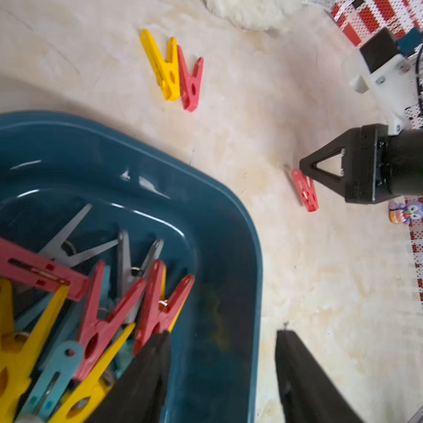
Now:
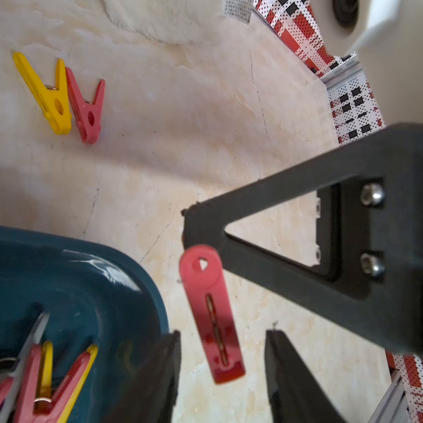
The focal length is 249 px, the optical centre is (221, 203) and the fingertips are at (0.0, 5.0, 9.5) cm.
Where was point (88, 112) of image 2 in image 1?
[191, 84]
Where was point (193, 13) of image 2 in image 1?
[280, 0]
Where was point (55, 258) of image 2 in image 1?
[182, 190]
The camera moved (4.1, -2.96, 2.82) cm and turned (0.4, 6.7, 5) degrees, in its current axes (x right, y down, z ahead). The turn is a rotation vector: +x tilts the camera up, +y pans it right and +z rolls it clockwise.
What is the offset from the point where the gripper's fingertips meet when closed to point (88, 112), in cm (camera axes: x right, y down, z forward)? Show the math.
Same point in image 1: (191, 84)
Lens distortion: small
Without the rotation = (191, 84) rotated by (-0.4, -6.7, -5) degrees = (151, 88)
Disparity in x = 151 - 88 = 63 px
Pixels from centre = 151 - 221 = -70 px
Depth = (focal length * move right - pixels from centre * move ahead) / disparity = (249 * 4.1 - (-70) * 2.82) / 63 = (1020.9 - (-197.4)) / 63 = 1218.3 / 63 = 19.3 cm
Right of the camera ~ -10.3 cm
Down from the camera ~ -6.7 cm
From the fingertips = (right, down, depth) - fingertips = (-10.3, -6.7, 19.3) - (0.0, 5.0, 9.5) = (-10.3, -11.7, 9.8) cm
Would closing now pinch that exact spot? no
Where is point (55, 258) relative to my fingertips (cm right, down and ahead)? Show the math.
Same point in image 1: (182, 190)
Lens distortion: small
Without the rotation = (182, 190) rotated by (-0.4, -6.7, -5) degrees = (151, 196)
Disparity in x = 151 - 55 = 96 px
Pixels from centre = 151 - 221 = -70 px
Depth = (focal length * move right - pixels from centre * move ahead) / disparity = (249 * 4.1 - (-70) * 2.82) / 96 = (1020.9 - (-197.4)) / 96 = 1218.3 / 96 = 12.7 cm
Right of the camera ~ -8.5 cm
Down from the camera ~ 2.6 cm
From the fingertips = (right, down, depth) - fingertips = (-8.5, 2.6, 12.7) - (0.0, 5.0, 9.5) = (-8.5, -2.4, 3.2) cm
Would closing now pinch that exact spot? no
